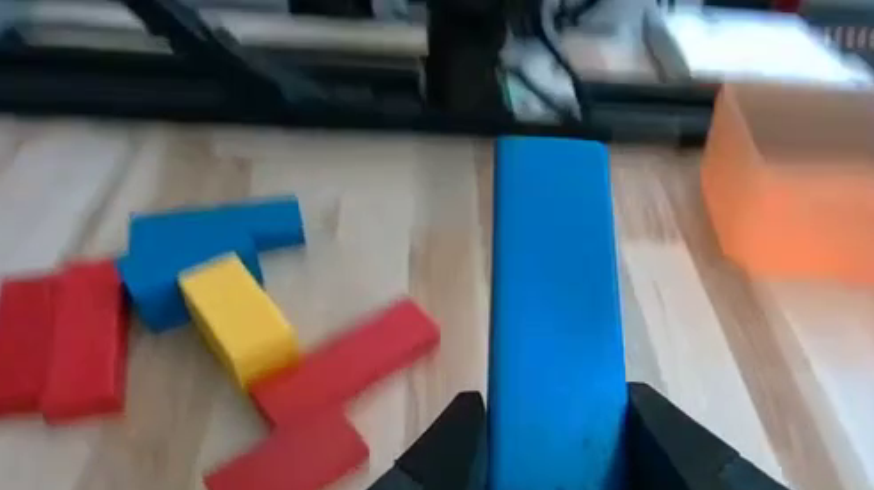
the yellow block at (242, 324) depth from viewpoint = 0.256 m
depth reading for the blue block at (558, 377) = 0.101 m
width across the yellow block at (242, 324) = 0.032 m
